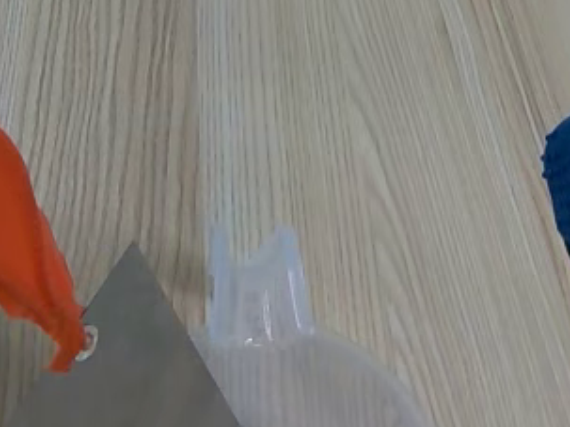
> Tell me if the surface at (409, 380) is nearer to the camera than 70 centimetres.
yep
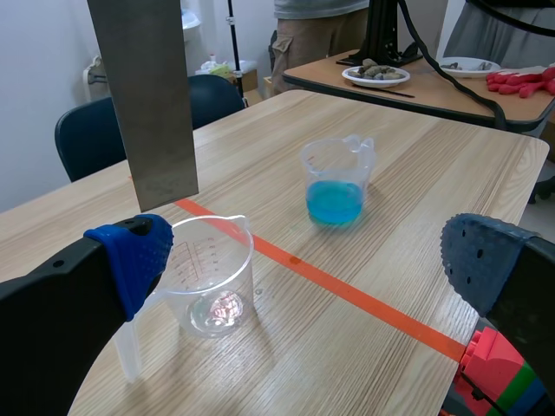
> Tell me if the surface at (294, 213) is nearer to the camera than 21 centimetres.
nope
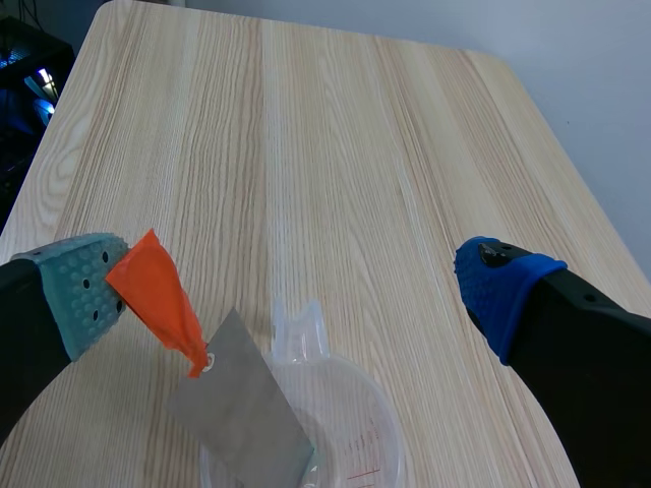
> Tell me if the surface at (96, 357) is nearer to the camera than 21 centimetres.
nope
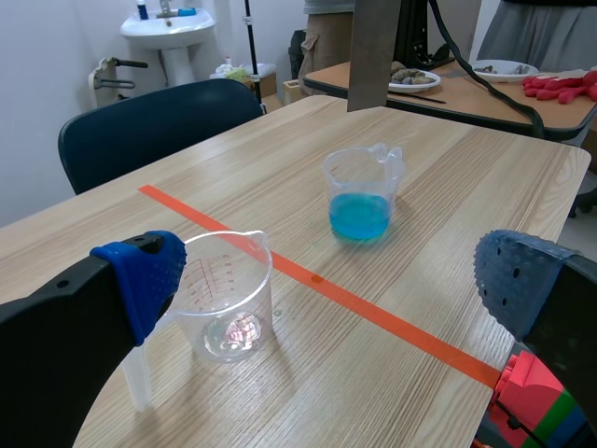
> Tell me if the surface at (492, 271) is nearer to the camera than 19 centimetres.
yep
